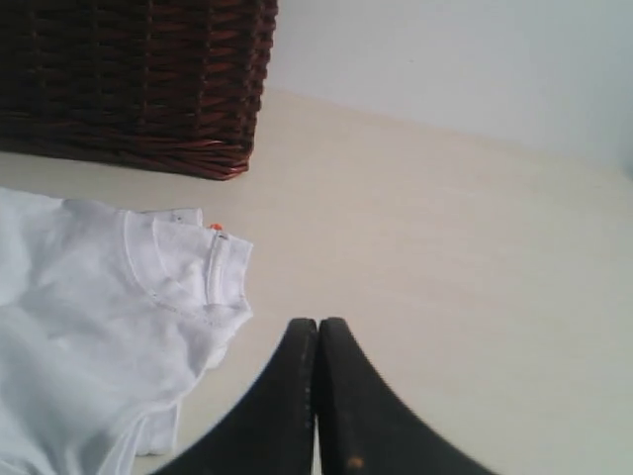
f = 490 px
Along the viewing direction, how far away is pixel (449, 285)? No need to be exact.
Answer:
41 cm.
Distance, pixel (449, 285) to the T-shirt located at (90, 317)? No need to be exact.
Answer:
27 cm.
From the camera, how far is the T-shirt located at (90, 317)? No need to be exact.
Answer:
30 cm.
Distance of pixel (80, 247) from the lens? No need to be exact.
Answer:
34 cm.
